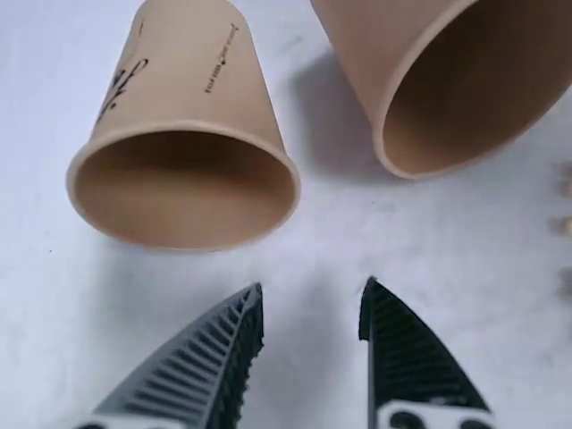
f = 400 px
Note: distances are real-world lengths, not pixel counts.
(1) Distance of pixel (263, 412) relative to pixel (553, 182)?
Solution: Roughly 12.9 centimeters.
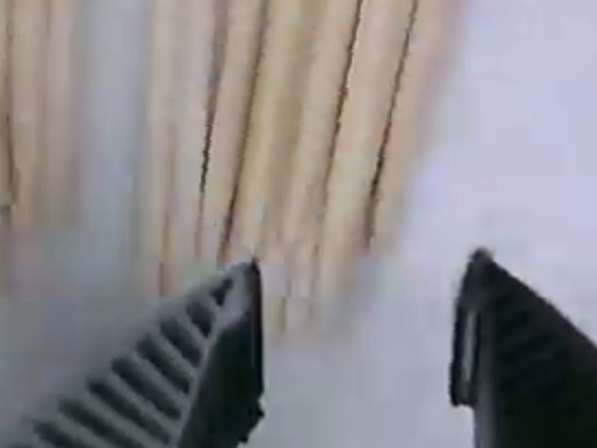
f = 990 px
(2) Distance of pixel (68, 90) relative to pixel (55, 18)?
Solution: Roughly 1.3 centimeters.
